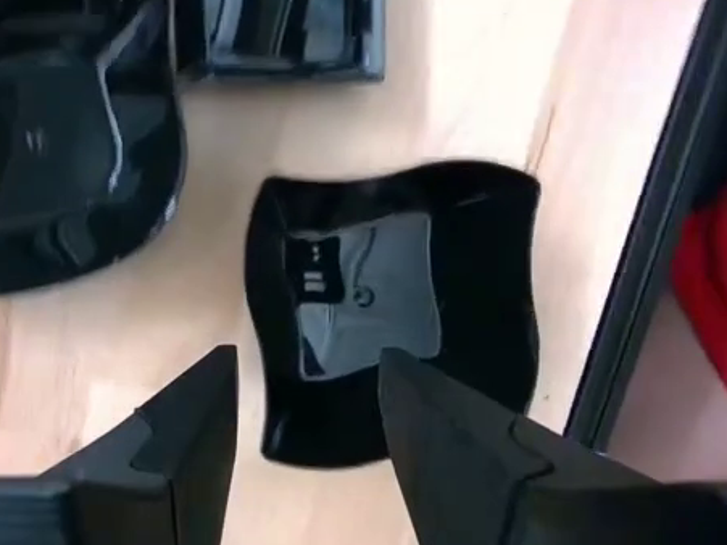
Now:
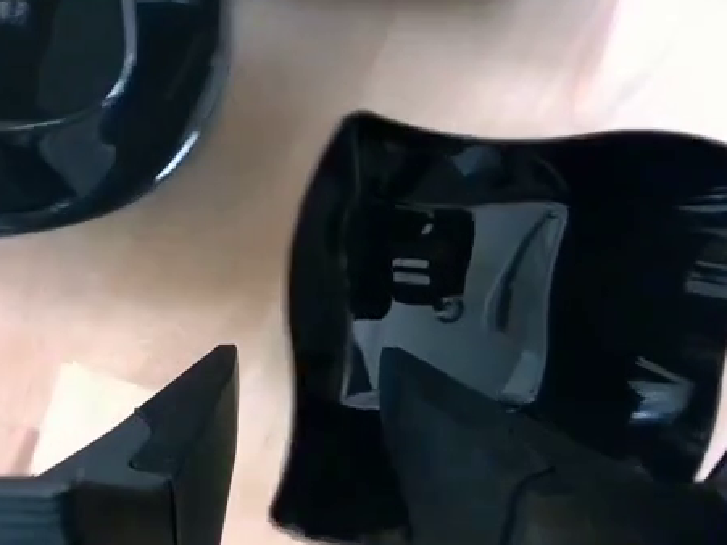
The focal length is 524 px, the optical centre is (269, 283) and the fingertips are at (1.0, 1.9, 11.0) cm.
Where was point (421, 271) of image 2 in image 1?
[327, 278]
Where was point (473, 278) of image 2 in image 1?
[377, 272]
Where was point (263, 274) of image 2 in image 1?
[228, 295]
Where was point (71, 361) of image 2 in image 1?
[99, 380]
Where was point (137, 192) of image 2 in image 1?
[140, 245]
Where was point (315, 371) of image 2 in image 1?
[279, 355]
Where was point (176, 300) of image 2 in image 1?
[171, 321]
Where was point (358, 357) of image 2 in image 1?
[307, 344]
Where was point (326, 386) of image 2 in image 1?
[288, 368]
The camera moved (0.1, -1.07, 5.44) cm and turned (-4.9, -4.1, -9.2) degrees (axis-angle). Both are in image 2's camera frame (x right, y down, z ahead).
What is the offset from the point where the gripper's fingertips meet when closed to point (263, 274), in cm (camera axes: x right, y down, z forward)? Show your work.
Match in image 1: (228, 295)
Lens distortion: small
With the camera's turn undone = (228, 295) rotated by (4.9, 4.1, 9.2) degrees = (268, 247)
Disparity in y = 247 - 274 = -27 px
Pixels from centre = 247 - 283 = -36 px
Depth = (focal length * move down - pixels from centre * move ahead) / disparity = (524 * (-1.07) - (-36) * 5.44) / (-27) = (-560.68 - (-195.84)) / (-27) = -364.84 / (-27) = 13.5 cm
Right of the camera = (x - centre x) * depth / focal length = (263 - 269) * 13.5 / 524 = -0.2 cm
Down from the camera = (y - centre y) * depth / focal length = (274 - 283) * 13.5 / 524 = -0.2 cm
From the fingertips = (right, down, depth) - fingertips = (-0.2, -0.2, 13.5) - (1.0, 1.9, 11.0) = (-1.2, -2.1, 2.5) cm
Between the fingers? no
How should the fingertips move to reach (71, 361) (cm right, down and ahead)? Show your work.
Match in image 1: (99, 380)
Lens distortion: small
With the camera's turn undone = (99, 380) rotated by (4.9, 4.1, 9.2) degrees = (132, 308)
Disparity in x = 132 - 71 = 61 px
Pixels from centre = 132 - 269 = -137 px
Depth = (focal length * move right - pixels from centre * move ahead) / disparity = (524 * 0.1 - (-137) * 5.44) / 61 = (52.4 - (-745.28)) / 61 = 797.68 / 61 = 13.1 cm
Right of the camera = (x - centre x) * depth / focal length = (71 - 269) * 13.1 / 524 = -4.9 cm
Down from the camera = (y - centre y) * depth / focal length = (361 - 283) * 13.1 / 524 = 1.9 cm
From the fingertips = (right, down, depth) - fingertips = (-4.9, 1.9, 13.1) - (1.0, 1.9, 11.0) = (-5.9, 0.0, 2.1) cm
Between the fingers? no
